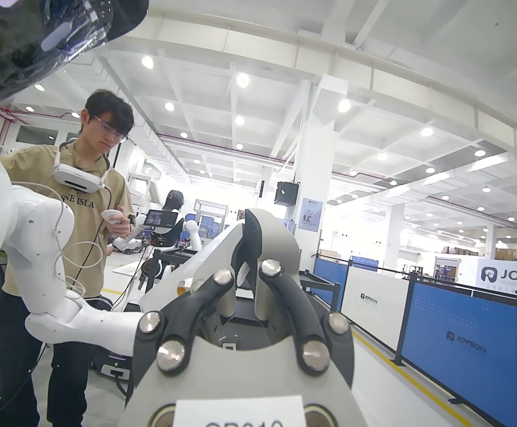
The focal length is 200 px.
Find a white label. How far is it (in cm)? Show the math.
Position in the image: (264, 411)
Endpoints: (175, 411), (303, 411)
Size in pixels = 303 - 175 = 128 px
Physical size ≈ 3.3 cm
Depth = focal length × physical size / size in pixels = 200 × 3.3 / 128 = 5.2 cm
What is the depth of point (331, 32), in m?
3.375
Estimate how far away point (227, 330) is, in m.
0.985
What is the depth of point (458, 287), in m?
1.843
